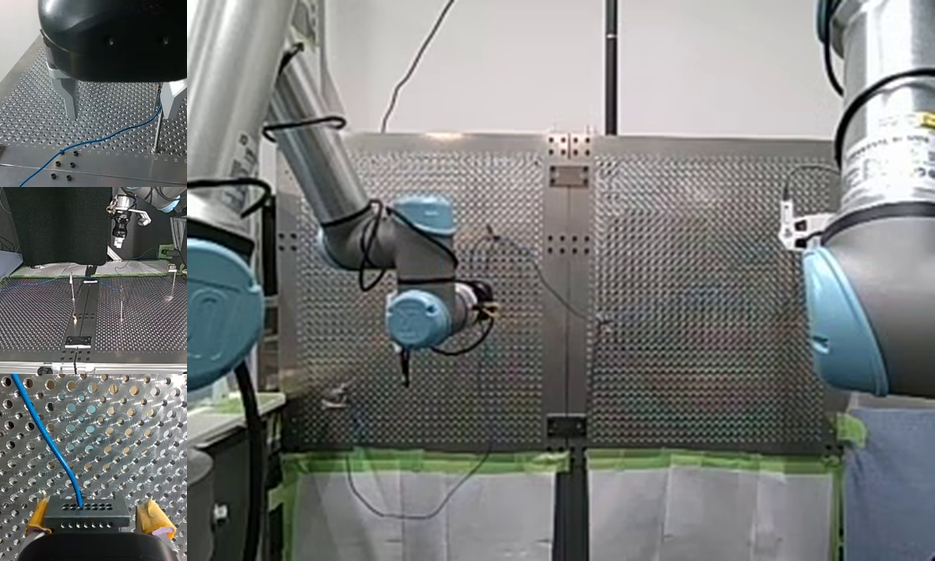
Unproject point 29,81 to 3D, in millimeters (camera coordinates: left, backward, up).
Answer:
(191, -756, 34)

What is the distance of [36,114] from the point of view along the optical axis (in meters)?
0.636

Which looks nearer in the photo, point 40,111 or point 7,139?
point 7,139

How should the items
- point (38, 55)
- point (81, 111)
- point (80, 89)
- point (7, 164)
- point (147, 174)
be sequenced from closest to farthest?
1. point (147, 174)
2. point (7, 164)
3. point (81, 111)
4. point (80, 89)
5. point (38, 55)

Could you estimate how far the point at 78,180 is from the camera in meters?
0.471

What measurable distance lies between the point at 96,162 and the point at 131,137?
0.102 m

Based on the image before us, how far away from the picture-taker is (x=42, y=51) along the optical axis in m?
0.919

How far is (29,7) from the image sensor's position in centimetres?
154.3

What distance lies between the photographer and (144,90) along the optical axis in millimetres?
694

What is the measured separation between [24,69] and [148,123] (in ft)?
1.476

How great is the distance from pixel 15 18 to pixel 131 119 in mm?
1273

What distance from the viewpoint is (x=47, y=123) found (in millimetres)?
604

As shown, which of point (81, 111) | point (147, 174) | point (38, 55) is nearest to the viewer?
point (147, 174)

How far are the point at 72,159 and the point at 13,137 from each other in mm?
155

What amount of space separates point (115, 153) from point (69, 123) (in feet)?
0.468

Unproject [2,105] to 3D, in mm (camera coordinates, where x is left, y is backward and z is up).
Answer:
(242, -668, -33)

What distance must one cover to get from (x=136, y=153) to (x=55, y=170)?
171mm

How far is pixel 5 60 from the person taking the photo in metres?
1.826

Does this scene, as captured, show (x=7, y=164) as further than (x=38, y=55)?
No

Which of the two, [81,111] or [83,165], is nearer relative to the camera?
[83,165]

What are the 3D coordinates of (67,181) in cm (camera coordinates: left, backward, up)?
(5.0, -47.0, -16.8)

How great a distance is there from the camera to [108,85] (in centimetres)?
72.7

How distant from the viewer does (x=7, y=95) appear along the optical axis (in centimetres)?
70.6
